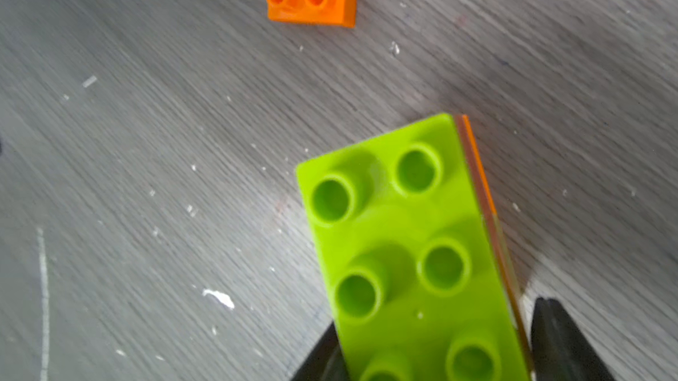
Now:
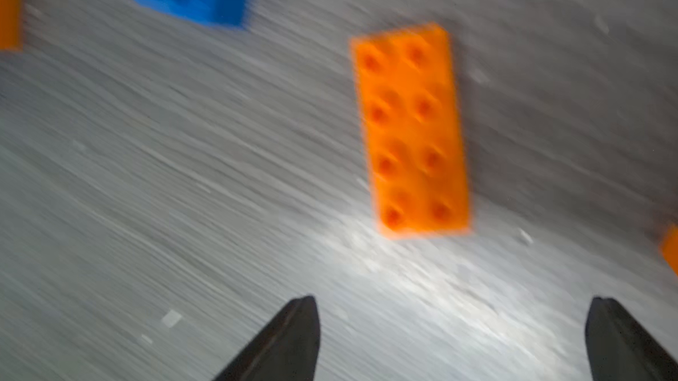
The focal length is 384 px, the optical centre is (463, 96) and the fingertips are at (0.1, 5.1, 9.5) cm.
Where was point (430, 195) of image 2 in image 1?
out of view
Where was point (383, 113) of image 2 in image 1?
out of view
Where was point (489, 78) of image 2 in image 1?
out of view
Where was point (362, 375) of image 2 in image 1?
[235, 156]
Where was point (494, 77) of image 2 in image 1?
out of view
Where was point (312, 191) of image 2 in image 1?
out of view
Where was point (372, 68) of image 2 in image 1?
out of view
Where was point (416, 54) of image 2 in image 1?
out of view
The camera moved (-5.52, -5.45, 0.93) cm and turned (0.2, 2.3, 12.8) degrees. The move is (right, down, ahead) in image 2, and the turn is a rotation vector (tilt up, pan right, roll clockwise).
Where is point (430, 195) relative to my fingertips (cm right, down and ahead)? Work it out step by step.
Match in image 1: out of view, so can't triangulate
Estimated depth ≈ 12.6 cm
Right of the camera ≈ -1.1 cm
Down from the camera ≈ 3.0 cm
From the fingertips = (right, down, depth) - fingertips = (-1.1, 3.0, 12.6) - (0.1, 5.1, 9.5) = (-1.2, -2.1, 3.1) cm
Between the fingers? no
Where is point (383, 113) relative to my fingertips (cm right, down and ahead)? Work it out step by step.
Match in image 1: out of view, so can't triangulate
Estimated depth ≈ 12.6 cm
Right of the camera = (x - centre x) · depth / focal length = (383 - 463) · 12.6 / 384 = -2.6 cm
Down from the camera = (y - centre y) · depth / focal length = (113 - 96) · 12.6 / 384 = 0.6 cm
From the fingertips = (right, down, depth) - fingertips = (-2.6, 0.6, 12.6) - (0.1, 5.1, 9.5) = (-2.7, -4.5, 3.1) cm
Between the fingers? no
